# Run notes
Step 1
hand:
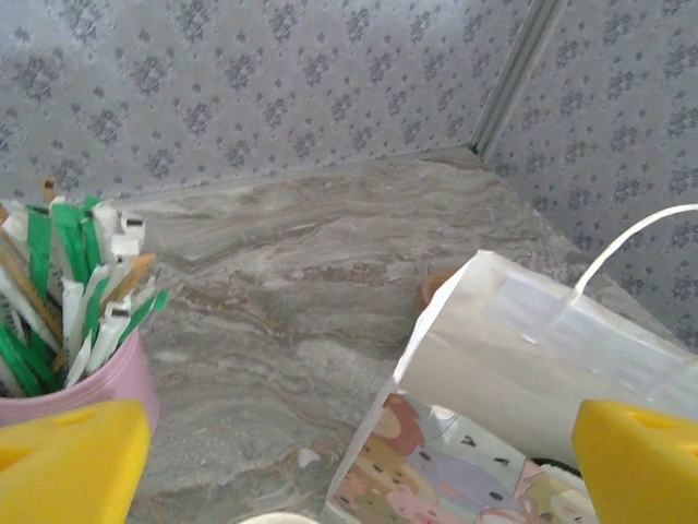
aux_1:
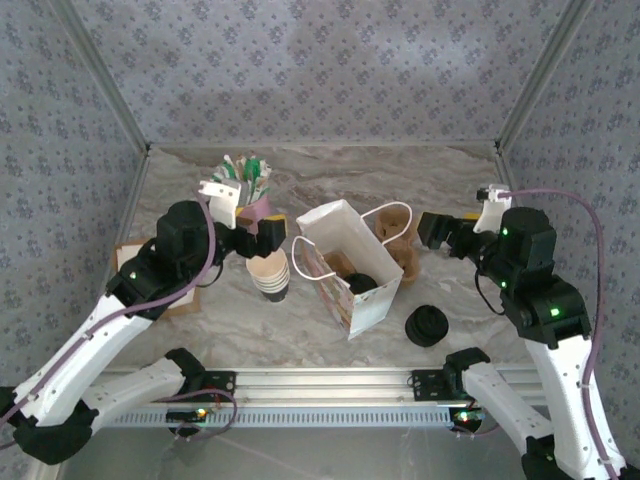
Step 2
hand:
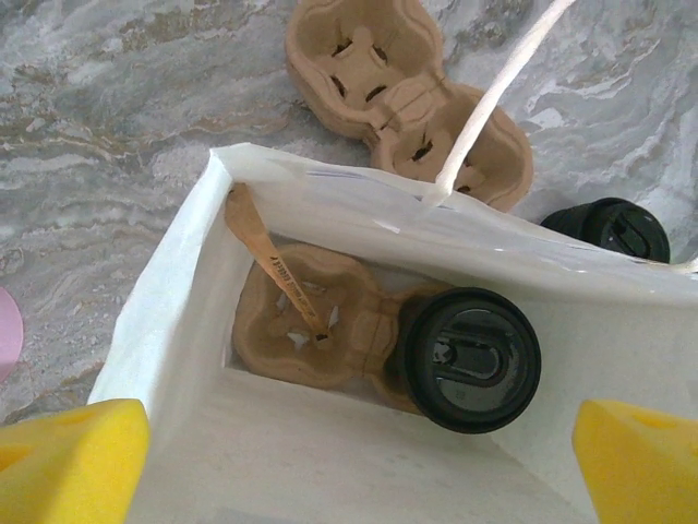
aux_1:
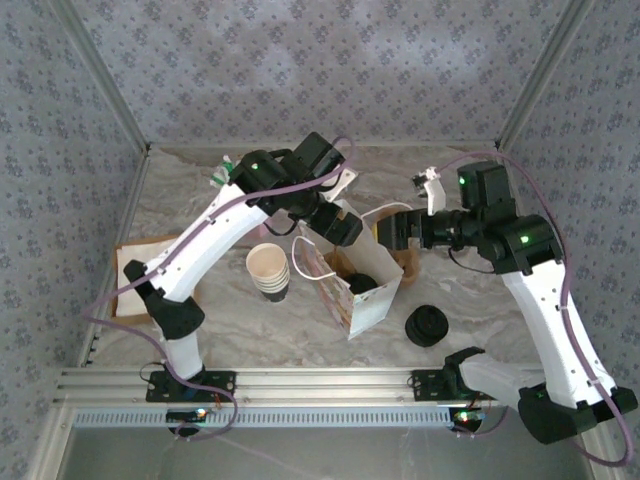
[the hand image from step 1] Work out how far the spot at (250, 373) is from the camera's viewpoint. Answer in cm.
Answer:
46.2 cm
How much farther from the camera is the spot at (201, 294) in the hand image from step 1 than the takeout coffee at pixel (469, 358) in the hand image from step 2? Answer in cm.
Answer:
26.6 cm
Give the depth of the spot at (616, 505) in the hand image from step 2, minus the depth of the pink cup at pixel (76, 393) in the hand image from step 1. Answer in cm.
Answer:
-18.9 cm
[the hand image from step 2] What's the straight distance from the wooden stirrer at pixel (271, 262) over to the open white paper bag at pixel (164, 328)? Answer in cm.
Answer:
9.2 cm
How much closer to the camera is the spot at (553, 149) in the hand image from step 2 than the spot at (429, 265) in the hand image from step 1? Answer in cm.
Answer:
22.2 cm
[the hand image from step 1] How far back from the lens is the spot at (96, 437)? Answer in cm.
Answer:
7.8 cm
